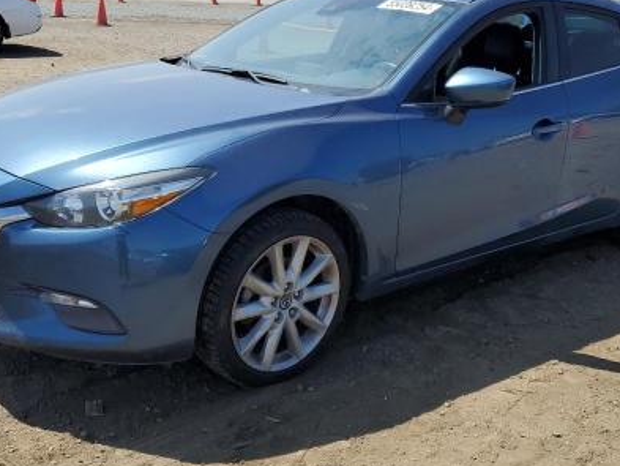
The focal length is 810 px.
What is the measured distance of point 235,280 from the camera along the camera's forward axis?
3.07m

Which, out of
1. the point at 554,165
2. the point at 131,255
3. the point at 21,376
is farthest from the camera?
the point at 554,165

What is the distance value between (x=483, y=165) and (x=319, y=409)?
1.41 metres

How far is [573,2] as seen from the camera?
4528 mm

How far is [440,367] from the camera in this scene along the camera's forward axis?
362cm

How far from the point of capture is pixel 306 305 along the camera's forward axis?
11.2ft

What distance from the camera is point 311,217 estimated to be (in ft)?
10.7

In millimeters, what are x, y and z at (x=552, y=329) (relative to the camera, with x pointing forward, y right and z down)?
(4064, 1212, 478)

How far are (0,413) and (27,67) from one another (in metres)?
8.84

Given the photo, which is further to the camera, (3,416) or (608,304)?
(608,304)

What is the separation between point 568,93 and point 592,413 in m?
1.78

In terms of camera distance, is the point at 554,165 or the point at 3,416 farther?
the point at 554,165

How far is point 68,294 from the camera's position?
2900 mm

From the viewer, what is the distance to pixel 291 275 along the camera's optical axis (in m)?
3.28

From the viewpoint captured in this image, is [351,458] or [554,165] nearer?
[351,458]

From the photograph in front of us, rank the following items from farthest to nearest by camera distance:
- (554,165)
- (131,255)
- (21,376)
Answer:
(554,165)
(21,376)
(131,255)

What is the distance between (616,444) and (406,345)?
1017 mm

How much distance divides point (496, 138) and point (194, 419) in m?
1.92

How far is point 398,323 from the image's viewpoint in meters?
4.02

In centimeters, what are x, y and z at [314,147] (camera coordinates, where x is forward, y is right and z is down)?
(325, 2, -34)

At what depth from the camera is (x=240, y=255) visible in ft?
10.0

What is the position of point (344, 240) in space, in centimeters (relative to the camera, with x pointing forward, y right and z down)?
(353, 15, 3)

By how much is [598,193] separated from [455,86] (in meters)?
1.53
